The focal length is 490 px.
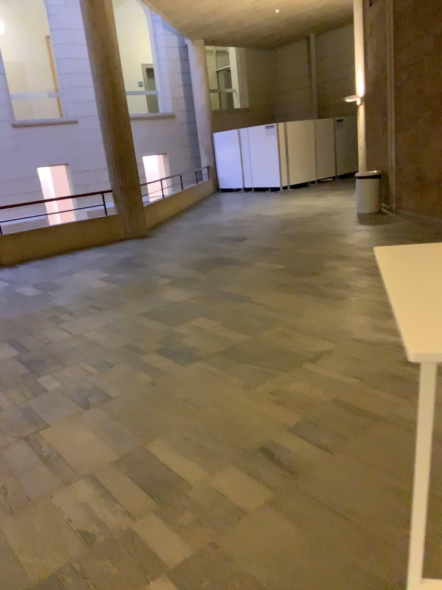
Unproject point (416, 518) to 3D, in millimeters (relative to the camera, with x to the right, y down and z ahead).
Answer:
(505, 590, 1252)

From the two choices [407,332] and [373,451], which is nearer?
[407,332]

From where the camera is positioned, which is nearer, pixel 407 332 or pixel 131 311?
pixel 407 332

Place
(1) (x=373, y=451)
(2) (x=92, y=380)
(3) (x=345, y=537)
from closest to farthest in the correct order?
(3) (x=345, y=537) → (1) (x=373, y=451) → (2) (x=92, y=380)

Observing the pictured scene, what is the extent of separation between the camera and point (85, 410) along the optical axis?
9.77ft

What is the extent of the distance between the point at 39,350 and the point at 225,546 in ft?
8.86

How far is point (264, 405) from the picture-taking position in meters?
2.82

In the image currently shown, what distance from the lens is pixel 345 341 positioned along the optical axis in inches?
141

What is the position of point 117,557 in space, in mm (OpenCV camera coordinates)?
(-389, 1021, 1851)

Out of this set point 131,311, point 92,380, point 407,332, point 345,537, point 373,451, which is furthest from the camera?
point 131,311

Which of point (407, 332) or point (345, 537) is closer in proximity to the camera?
point (407, 332)

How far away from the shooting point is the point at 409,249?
1.08m

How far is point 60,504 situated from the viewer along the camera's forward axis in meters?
2.17

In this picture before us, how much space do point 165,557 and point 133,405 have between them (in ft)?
3.99

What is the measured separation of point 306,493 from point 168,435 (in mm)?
845

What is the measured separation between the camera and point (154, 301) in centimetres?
498

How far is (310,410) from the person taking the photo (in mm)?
2721

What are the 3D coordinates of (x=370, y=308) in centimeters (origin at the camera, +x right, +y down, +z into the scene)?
(129, 17, 417)

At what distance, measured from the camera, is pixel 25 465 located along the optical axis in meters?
2.49

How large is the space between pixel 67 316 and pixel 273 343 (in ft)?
7.42

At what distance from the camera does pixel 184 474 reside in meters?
2.29

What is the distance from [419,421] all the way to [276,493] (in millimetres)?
1145

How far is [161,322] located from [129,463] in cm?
202
